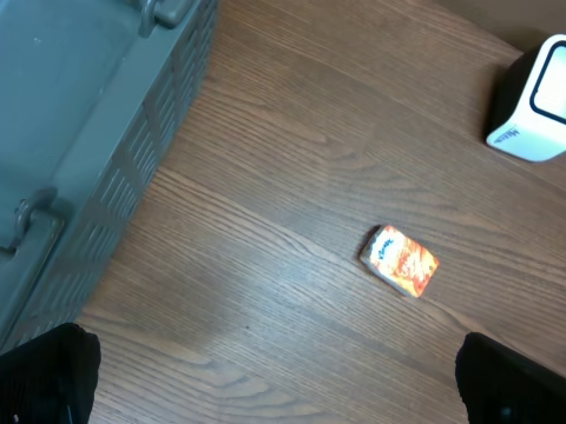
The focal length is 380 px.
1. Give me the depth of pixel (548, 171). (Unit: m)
approximately 0.514 m
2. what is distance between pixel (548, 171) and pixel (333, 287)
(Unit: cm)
approximately 34.0 cm
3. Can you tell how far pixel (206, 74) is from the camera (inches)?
approximately 17.6 in
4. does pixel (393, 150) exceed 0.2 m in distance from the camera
yes
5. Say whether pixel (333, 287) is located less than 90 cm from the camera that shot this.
yes
